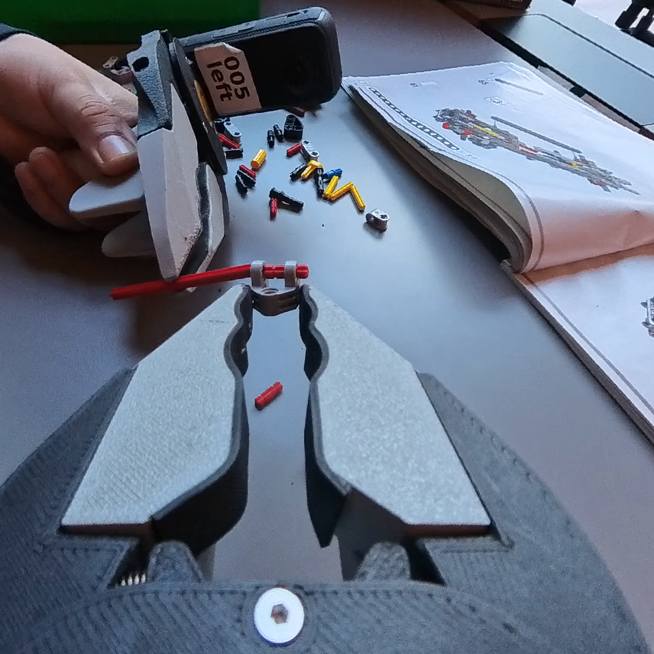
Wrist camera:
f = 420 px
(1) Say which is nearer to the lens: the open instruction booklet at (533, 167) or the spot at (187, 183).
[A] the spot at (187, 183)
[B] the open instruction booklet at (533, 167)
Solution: [A]
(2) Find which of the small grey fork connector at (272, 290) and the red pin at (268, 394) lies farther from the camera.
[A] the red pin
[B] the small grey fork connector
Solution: [A]
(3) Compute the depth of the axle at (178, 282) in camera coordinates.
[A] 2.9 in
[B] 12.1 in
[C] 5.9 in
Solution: [C]
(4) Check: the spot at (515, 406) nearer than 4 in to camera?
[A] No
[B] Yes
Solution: [A]
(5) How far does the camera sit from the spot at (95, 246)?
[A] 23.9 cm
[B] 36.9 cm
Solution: [A]
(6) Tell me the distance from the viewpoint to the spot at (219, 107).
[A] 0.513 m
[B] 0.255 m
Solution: [B]
